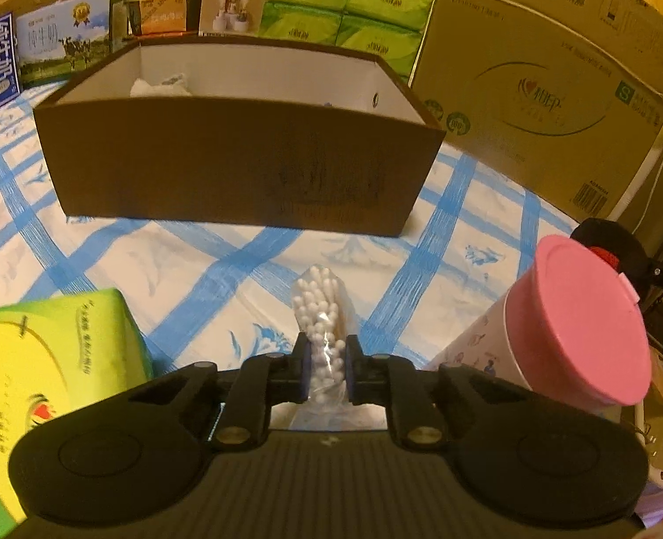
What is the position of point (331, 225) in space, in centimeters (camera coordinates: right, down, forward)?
(0.0, -4.0, 29.3)

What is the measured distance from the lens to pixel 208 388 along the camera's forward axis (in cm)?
8.6

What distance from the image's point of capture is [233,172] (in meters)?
0.238

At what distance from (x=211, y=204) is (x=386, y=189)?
147 mm

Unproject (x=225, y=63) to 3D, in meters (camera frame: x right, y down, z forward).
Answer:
(-0.143, -0.277, 0.363)

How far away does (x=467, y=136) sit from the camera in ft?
1.544

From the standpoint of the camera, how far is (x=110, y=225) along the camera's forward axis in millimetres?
249

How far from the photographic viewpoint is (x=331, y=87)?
0.409 metres

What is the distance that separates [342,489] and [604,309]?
0.141 metres

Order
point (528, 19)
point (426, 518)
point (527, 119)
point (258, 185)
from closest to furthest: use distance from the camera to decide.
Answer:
point (426, 518), point (258, 185), point (528, 19), point (527, 119)

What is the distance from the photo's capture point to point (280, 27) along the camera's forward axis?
1.393ft

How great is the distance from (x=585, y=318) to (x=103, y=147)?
32.0cm

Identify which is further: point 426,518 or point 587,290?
point 587,290

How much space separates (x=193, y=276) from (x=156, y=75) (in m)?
0.333

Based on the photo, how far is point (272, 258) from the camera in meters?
0.265

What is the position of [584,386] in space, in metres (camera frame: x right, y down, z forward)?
(0.094, 0.044, 0.089)

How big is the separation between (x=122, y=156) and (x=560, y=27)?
542 mm

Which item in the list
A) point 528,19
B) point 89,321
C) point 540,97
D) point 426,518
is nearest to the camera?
point 426,518

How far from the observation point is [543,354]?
0.104 metres

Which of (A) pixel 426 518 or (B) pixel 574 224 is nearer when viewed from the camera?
(A) pixel 426 518

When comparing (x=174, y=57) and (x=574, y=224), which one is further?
(x=574, y=224)

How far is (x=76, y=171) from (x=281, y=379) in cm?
25.9

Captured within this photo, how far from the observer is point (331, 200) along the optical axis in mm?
271
